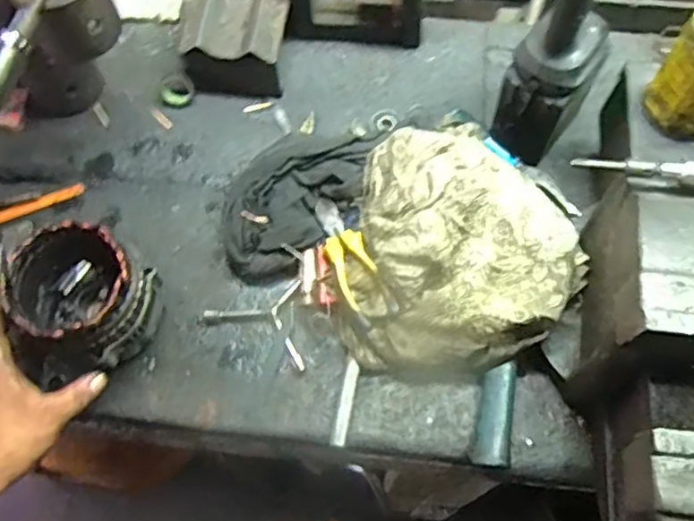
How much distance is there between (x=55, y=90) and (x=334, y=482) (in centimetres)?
97.3

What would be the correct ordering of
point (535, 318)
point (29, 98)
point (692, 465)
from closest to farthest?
point (692, 465) < point (535, 318) < point (29, 98)

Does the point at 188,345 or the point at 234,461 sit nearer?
the point at 188,345

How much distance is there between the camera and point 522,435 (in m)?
0.665

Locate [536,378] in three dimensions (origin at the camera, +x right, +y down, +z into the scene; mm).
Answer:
(204, 126, 684)

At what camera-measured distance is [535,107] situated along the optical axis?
70.5 cm

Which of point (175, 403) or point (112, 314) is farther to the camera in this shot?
point (175, 403)

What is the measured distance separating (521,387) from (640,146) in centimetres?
27.8

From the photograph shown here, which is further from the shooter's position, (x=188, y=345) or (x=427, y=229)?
(x=188, y=345)

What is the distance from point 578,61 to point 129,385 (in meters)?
0.587

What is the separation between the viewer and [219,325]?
0.732 m

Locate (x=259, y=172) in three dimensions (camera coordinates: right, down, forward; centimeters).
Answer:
(-10.0, -10.0, 73.1)

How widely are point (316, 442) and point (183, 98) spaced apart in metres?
0.470

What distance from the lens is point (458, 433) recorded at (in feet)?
2.192

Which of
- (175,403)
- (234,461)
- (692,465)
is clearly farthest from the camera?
(234,461)

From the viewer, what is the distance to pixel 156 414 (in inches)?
27.29

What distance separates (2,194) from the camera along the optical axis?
0.789 m

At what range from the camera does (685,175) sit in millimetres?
541

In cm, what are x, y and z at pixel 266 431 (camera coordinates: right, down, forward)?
(-8.6, 18.3, 68.3)

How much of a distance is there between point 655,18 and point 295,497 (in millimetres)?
1129

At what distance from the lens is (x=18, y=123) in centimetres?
82.8

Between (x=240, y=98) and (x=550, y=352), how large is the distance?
0.496 m

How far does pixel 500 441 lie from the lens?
0.635 meters
